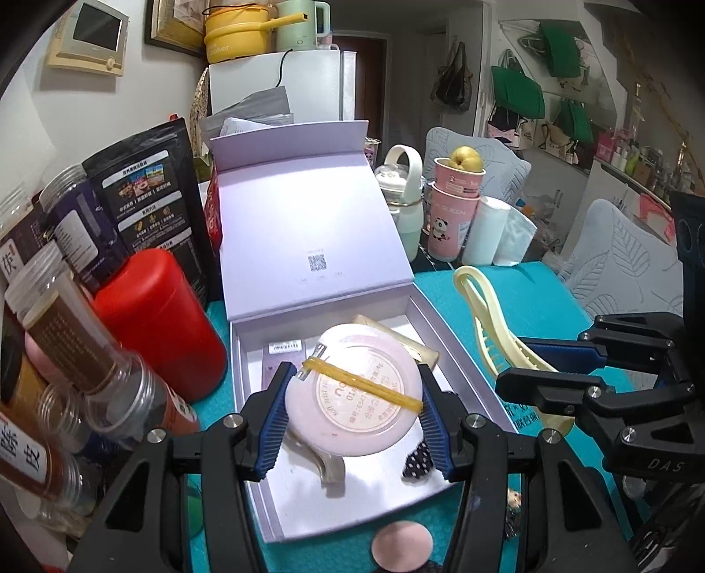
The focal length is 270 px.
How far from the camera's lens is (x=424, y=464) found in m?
0.20

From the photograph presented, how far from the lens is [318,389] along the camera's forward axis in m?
0.10

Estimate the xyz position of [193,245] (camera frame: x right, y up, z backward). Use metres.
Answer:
(-0.196, 0.066, -0.291)

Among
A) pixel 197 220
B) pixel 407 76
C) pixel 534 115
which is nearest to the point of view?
pixel 197 220

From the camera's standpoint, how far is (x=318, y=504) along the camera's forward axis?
0.614 feet

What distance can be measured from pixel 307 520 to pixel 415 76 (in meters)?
3.26

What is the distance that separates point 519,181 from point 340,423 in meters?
0.62

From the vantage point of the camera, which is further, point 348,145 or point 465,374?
point 348,145

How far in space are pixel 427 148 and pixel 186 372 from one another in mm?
912

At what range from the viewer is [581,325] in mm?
337

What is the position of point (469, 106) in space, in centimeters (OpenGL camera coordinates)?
(89.2, 143.1, -150.4)

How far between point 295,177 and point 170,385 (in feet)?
0.99

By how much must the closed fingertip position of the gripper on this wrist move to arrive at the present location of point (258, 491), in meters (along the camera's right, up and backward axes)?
(-0.072, -0.118, -0.034)

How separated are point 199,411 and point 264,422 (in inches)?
9.37

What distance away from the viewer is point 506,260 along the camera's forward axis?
44.4cm

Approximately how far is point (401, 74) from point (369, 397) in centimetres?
354.4

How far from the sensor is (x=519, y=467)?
0.06 meters

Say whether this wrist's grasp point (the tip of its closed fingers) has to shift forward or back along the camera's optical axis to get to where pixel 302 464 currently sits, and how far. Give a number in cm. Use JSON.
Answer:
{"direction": "forward", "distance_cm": 8.5}

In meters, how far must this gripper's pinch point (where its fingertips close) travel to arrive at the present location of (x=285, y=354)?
0.18

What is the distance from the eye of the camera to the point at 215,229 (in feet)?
0.97

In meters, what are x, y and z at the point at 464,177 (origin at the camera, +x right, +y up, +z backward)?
(0.172, 0.182, -0.354)

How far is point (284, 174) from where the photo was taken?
0.34m

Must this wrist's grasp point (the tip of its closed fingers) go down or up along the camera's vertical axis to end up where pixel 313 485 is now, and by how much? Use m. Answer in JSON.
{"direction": "down", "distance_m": 0.135}

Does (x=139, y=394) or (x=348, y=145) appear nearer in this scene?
(x=139, y=394)

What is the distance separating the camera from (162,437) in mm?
62

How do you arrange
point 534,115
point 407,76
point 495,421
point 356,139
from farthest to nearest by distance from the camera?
1. point 407,76
2. point 534,115
3. point 356,139
4. point 495,421

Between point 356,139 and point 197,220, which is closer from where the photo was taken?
point 197,220
